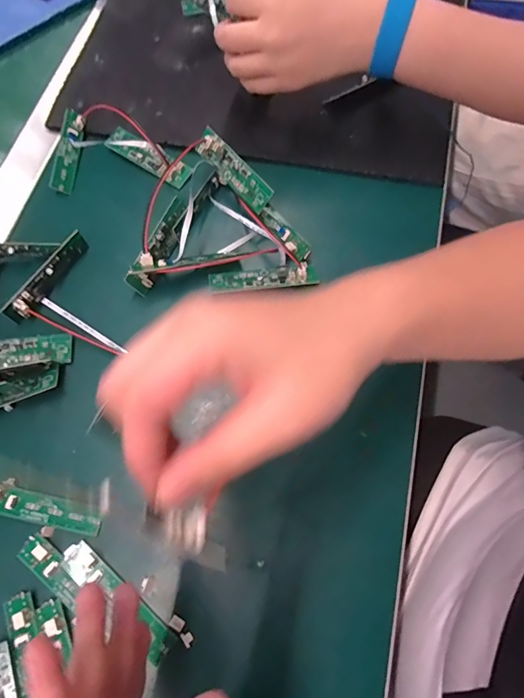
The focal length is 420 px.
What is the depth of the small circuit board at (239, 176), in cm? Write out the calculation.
Opposite edges: (201, 137), (268, 203)
Actual span: about 7.5 cm
Span in pixels = sqrt((268 - 201)^2 + (203 - 137)^2) = 94 px
Depth = focal length * actual span / span in pixels = 420 * 7.5 / 94 = 33.5 cm
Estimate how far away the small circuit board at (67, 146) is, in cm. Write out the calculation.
Opposite edges: (76, 112), (57, 193)
Actual span: about 7.3 cm
Span in pixels = sqrt((76 - 57)^2 + (193 - 112)^2) = 83 px
Depth = focal length * actual span / span in pixels = 420 * 7.3 / 83 = 36.9 cm
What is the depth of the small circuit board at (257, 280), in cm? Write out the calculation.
Opposite edges: (208, 283), (316, 273)
Actual span: about 8.4 cm
Span in pixels = sqrt((316 - 208)^2 + (283 - 273)^2) = 108 px
Depth = focal length * actual span / span in pixels = 420 * 8.4 / 108 = 32.7 cm
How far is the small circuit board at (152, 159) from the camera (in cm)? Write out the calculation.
Opposite edges: (110, 135), (187, 180)
Actual span: about 7.9 cm
Span in pixels = sqrt((187 - 110)^2 + (180 - 135)^2) = 89 px
Depth = focal length * actual span / span in pixels = 420 * 7.9 / 89 = 37.3 cm
